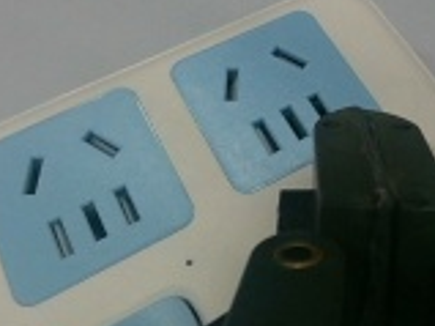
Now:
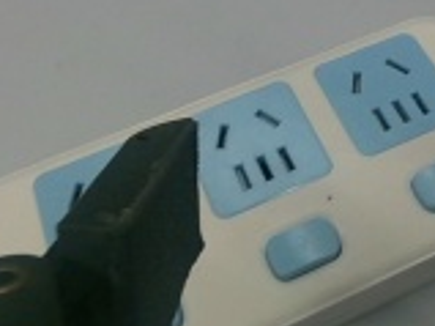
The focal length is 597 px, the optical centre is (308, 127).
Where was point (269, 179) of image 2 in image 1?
[101, 238]
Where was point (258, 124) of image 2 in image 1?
[87, 154]
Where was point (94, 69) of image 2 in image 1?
out of view
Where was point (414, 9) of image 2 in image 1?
out of view
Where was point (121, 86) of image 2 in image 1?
out of view
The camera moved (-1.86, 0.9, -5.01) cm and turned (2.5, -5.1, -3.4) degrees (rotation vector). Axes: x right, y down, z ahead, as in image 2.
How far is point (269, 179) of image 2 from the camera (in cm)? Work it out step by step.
Same point in image 1: (101, 238)
Lens distortion: small
Corrected for the turn = (101, 238) rotated by (-2.5, 5.1, 3.4) degrees = (151, 251)
Parallax in x = 151 - 269 = -118 px
Pixels from centre = 151 - 308 = -157 px
Depth = (focal length * move right - pixels from centre * move ahead) / parallax = (597 * (-1.86) - (-157) * (-5.01)) / (-118) = (-1110.42 - 786.57) / (-118) = -1896.99 / (-118) = 16.1 cm
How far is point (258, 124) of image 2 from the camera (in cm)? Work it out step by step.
Same point in image 1: (87, 154)
Lens distortion: small
Corrected for the turn = (87, 154) rotated by (-2.5, 5.1, 3.4) degrees = (143, 168)
Parallax in x = 143 - 258 = -115 px
Pixels from centre = 143 - 308 = -165 px
Depth = (focal length * move right - pixels from centre * move ahead) / parallax = (597 * (-1.86) - (-165) * (-5.01)) / (-115) = (-1110.42 - 826.65) / (-115) = -1937.07 / (-115) = 16.8 cm
